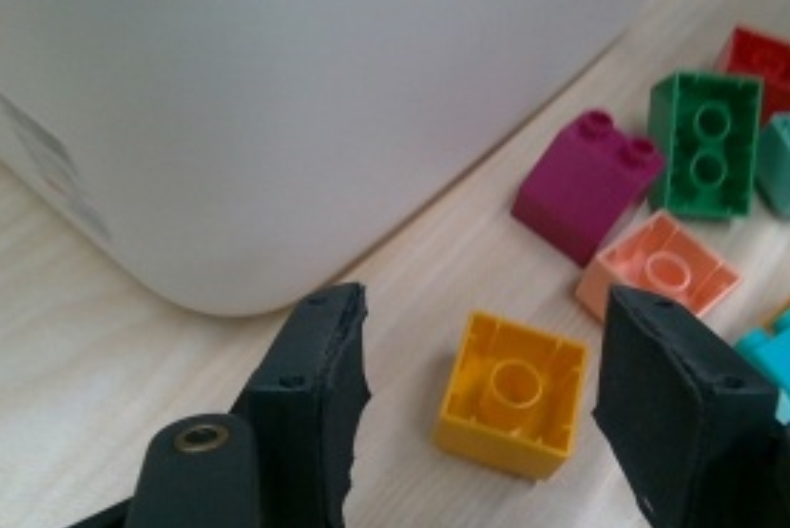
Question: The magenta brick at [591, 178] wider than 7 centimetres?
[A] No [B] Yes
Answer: A

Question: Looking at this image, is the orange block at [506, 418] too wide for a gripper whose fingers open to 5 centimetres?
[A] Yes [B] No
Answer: B

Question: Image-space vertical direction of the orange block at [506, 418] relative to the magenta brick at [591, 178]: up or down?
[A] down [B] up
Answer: A

